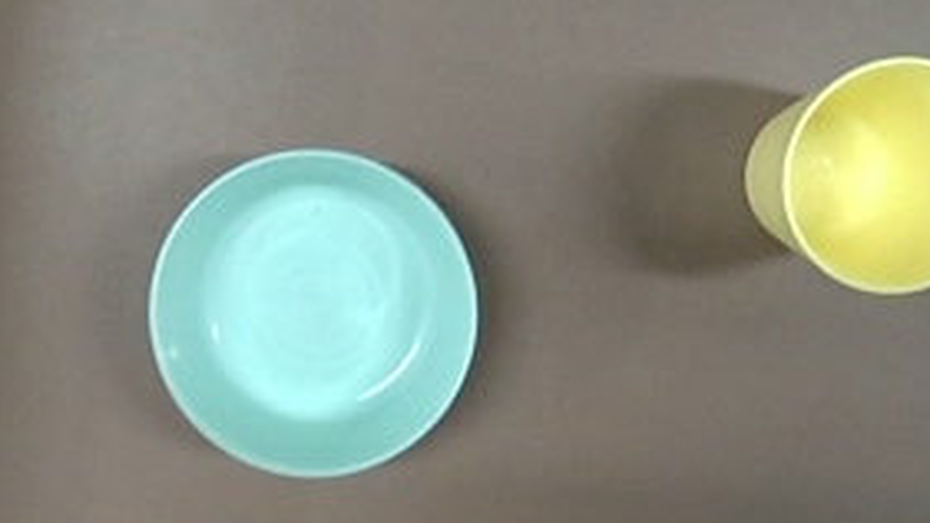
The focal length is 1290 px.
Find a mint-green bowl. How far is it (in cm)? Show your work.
Position in the image: (309, 283)
Opposite edges: (312, 150), (312, 475)
Size in pixels = 475 − 150 = 325 px
Real size ≈ 12.3 cm
Distance = focal length × real size / size in pixels = 1290 × 12.3 / 325 = 48.8 cm
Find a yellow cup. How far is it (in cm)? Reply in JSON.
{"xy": [882, 173], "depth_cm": 49.2}
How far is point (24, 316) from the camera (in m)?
0.516
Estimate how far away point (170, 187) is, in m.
0.506
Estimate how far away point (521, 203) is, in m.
0.506
